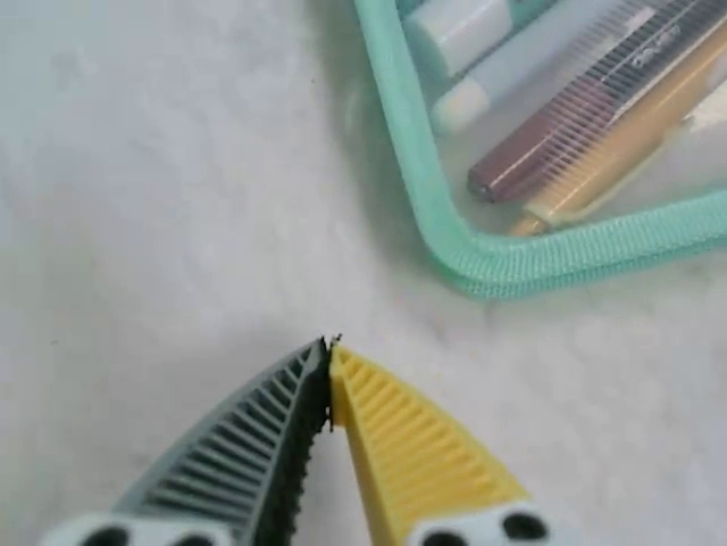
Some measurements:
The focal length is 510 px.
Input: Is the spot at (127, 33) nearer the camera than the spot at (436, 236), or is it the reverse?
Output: the spot at (436, 236)
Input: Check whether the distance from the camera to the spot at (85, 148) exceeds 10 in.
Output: no
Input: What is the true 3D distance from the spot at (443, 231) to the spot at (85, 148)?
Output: 5 in
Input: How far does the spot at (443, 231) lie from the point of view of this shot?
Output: 5 in
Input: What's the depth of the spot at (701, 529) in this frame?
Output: 5 in
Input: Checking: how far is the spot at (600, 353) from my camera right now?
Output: 5 in
